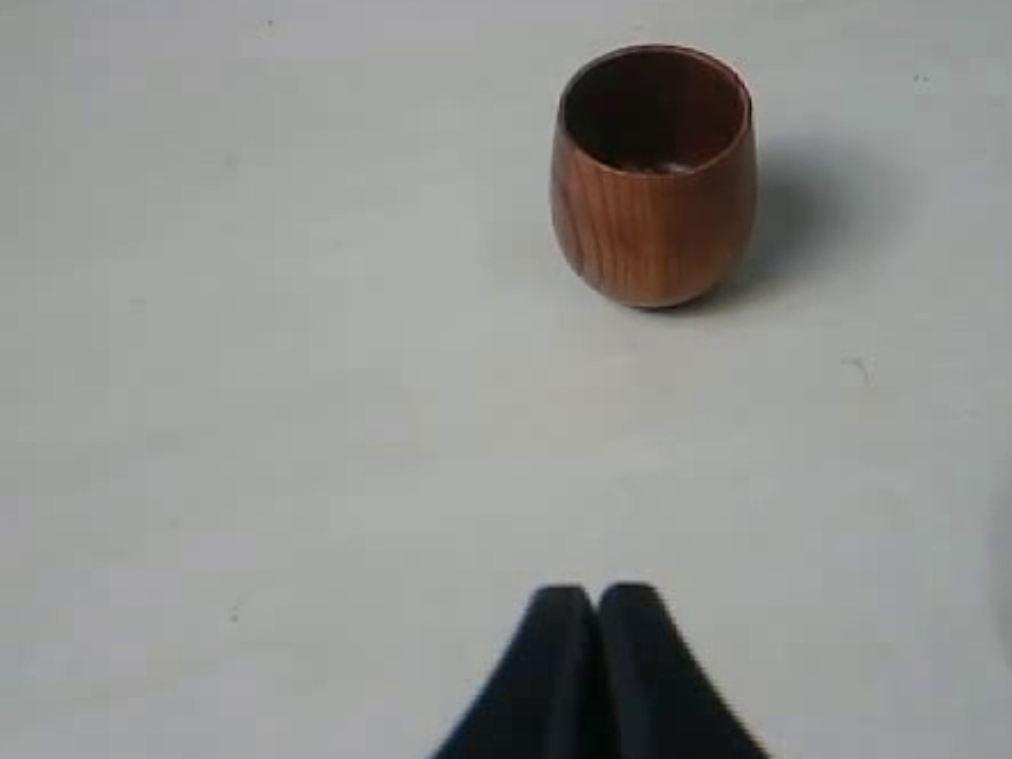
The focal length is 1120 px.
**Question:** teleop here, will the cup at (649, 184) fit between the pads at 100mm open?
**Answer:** yep

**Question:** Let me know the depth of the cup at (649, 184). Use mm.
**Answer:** 361mm

